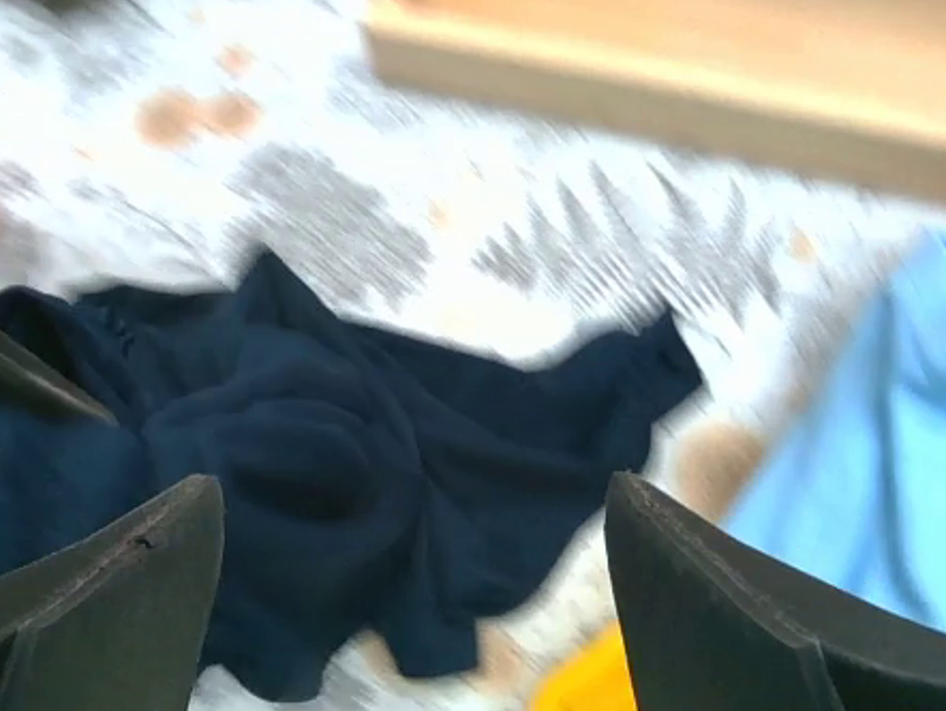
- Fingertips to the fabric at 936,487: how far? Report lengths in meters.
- 0.232 metres
